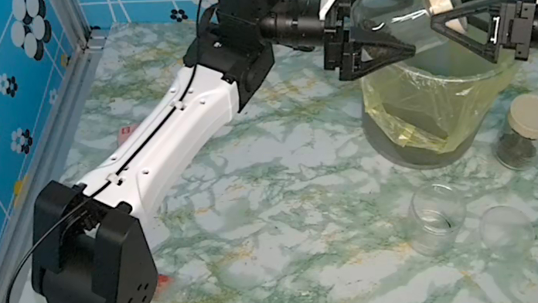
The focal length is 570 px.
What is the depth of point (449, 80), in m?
0.79
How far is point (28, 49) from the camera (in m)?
1.06
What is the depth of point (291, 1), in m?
0.65
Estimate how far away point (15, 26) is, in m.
1.02
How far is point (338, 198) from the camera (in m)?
0.98
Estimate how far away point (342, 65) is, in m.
0.62
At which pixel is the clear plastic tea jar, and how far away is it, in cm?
(437, 209), 96.1 cm
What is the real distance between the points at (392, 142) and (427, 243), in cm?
17.7
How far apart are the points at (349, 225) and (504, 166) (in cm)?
30.1
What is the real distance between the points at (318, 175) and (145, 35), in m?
0.51
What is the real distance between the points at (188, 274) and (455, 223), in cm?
43.9
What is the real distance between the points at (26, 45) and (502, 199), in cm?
90.9
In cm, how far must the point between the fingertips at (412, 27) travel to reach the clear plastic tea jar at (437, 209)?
42.2
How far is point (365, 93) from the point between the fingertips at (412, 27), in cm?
26.1
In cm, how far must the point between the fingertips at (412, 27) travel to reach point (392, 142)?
28.5
